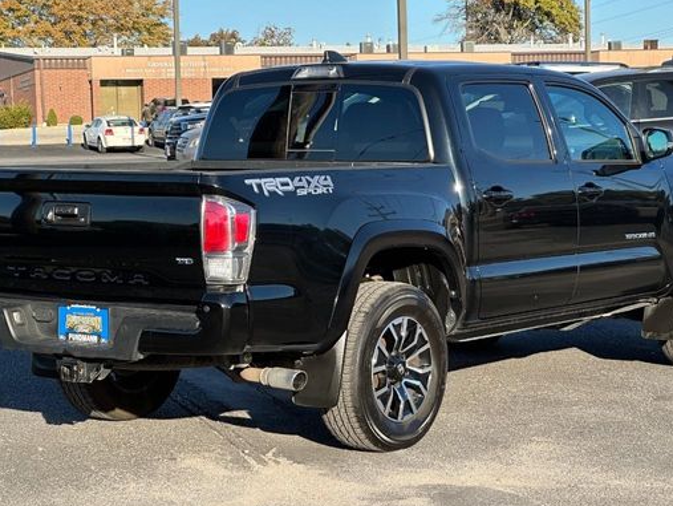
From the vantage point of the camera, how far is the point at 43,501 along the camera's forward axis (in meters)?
5.30

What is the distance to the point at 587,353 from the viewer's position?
846 cm

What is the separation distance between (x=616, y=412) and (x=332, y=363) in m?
1.99

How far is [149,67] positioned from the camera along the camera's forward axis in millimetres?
68819

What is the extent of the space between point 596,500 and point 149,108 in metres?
54.6

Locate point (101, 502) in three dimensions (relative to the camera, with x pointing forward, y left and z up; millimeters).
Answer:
(5271, 1017, -1081)

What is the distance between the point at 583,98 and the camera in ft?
24.2

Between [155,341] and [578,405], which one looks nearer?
[155,341]

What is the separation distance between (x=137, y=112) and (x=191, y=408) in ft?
212

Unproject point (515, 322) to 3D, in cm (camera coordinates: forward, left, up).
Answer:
(667, -98, -38)

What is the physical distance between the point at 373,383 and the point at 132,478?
1219mm

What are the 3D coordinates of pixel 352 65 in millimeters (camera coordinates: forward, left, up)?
(6715, -88, 1036)

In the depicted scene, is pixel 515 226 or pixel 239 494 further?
pixel 515 226

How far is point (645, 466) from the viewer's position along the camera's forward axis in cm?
570

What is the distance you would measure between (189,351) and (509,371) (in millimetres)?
3224

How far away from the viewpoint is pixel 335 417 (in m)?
5.78

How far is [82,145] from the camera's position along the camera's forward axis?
5202 centimetres

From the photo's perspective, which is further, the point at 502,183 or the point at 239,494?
the point at 502,183

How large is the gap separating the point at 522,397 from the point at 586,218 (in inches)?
44.0

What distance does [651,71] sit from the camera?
14.3 metres

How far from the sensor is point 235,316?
518cm
